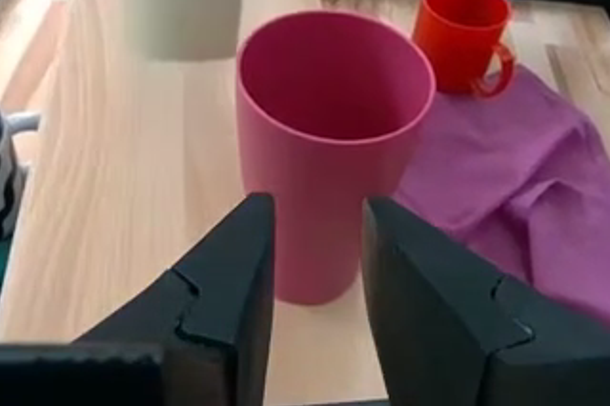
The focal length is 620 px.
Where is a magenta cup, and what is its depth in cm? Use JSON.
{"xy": [328, 151], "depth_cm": 21.7}
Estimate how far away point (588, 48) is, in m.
0.708
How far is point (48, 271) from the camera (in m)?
0.307
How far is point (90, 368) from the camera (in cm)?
3.5
